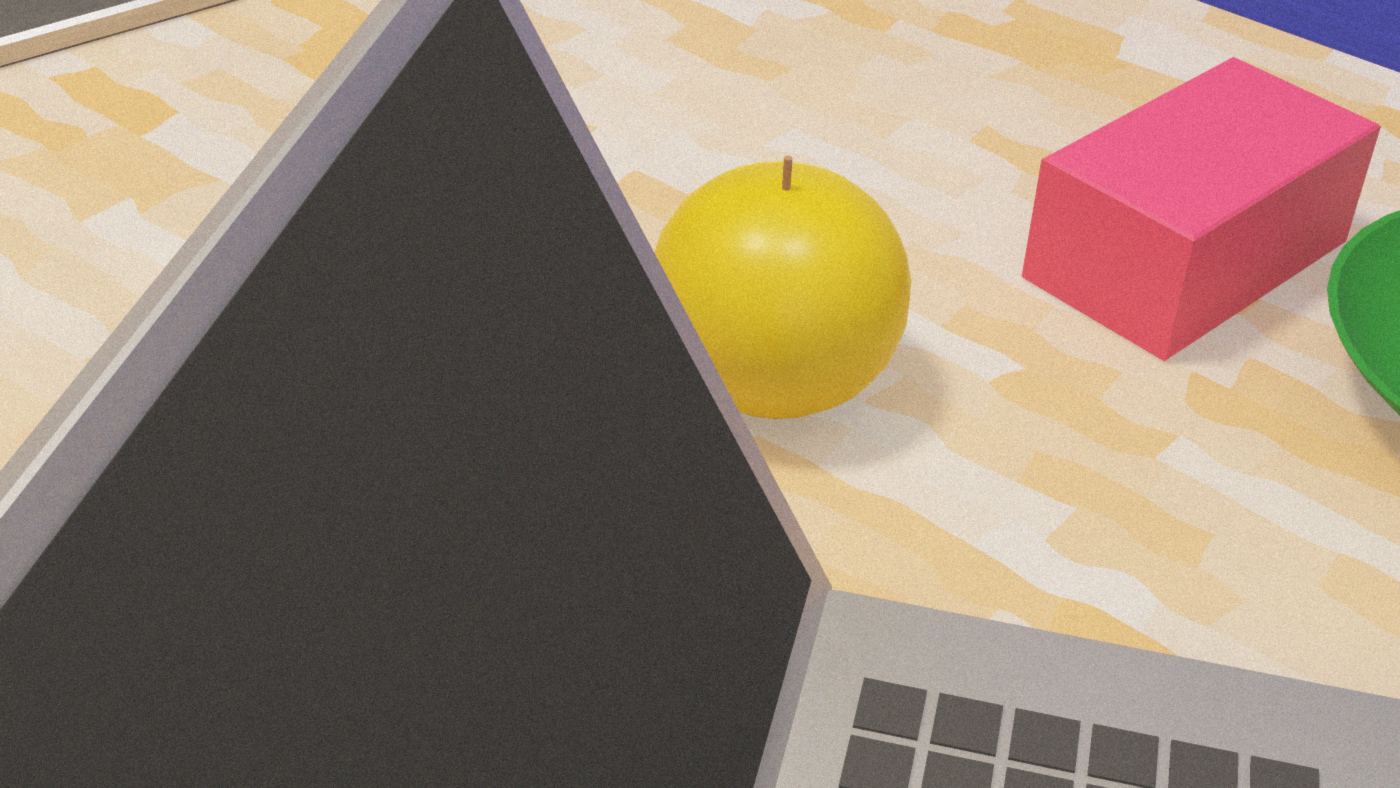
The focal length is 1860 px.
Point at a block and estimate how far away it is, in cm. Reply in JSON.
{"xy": [1196, 204], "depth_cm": 57.0}
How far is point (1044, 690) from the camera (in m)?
0.464
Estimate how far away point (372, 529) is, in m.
0.319
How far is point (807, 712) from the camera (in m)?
0.457
